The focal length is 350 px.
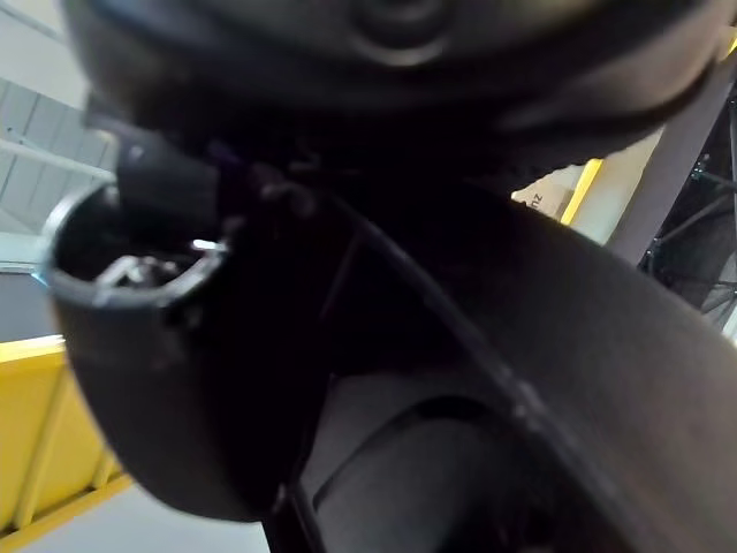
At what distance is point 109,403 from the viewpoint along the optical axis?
0.177ft

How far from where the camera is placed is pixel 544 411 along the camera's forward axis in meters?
0.041

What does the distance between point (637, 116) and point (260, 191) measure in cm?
5.9

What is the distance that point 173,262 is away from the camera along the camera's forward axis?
52mm

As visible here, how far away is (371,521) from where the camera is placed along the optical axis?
0.064 meters

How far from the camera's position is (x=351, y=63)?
4.4cm

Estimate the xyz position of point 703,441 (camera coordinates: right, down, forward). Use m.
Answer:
(0.038, 0.018, 0.039)

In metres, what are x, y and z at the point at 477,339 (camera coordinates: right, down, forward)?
(0.014, 0.007, 0.047)

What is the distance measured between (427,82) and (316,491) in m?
0.076

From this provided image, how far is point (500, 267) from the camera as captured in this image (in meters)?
0.055

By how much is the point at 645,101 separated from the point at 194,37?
0.062 m

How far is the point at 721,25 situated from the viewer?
0.043 meters

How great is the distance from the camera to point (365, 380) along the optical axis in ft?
0.208

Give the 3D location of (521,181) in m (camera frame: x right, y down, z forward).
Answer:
(0.028, -0.020, 0.068)

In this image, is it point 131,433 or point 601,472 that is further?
point 131,433

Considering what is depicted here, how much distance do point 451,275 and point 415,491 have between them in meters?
0.037

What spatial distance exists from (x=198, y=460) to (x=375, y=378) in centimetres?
3.3

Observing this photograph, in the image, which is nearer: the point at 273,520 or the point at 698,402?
the point at 698,402

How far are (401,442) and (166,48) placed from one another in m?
0.067

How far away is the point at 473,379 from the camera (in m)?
0.051
